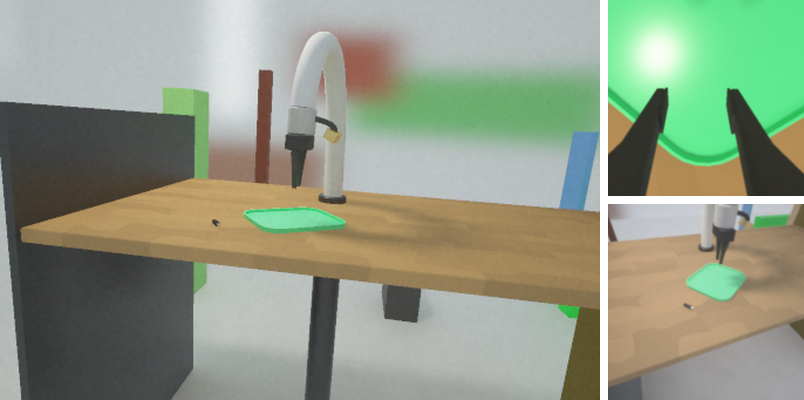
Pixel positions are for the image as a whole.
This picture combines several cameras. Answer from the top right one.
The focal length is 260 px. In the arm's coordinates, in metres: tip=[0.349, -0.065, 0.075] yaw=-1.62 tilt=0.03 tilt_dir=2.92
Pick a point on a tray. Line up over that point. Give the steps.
Tray: pixel (703, 31)
Where the gripper would land: (698, 42)
Gap right in the image ≈ 0.004 m
Gap up in the image ≈ 0.010 m
Image right, in the arm's axes = (cos(yaw), sin(yaw)) = (cos(-1.62), sin(-1.62)) = (-0.049, -0.999)
Image up, in the arm's axes = (-sin(yaw), cos(yaw)) = (0.999, -0.049)
Move = gap right · image right + gap up · image up = 0.004 · (-0.049, -0.999) + 0.010 · (0.999, -0.049) = (0.010, -0.004) m
New position = tip + move = (0.349, -0.065) + (0.010, -0.004) = (0.359, -0.069) m
Distance to move = √(0.010² + (-0.004)²) = 0.011 m
Lined up before moving (within 0.02 m)? 0.011 < 0.02, so yes
